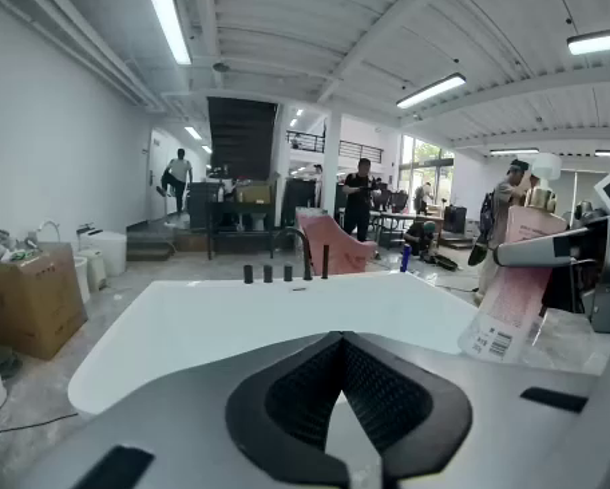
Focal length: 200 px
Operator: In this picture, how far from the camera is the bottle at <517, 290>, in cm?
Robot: Approx. 14.4 centimeters
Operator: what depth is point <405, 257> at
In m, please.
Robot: Approx. 1.224 meters
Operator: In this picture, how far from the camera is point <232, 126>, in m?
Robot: Approx. 3.897 meters
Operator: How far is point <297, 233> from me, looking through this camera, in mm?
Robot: Approx. 1037 millimeters
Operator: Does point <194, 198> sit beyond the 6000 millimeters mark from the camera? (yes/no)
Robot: No
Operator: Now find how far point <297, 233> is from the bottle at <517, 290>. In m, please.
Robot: Approx. 0.936 meters
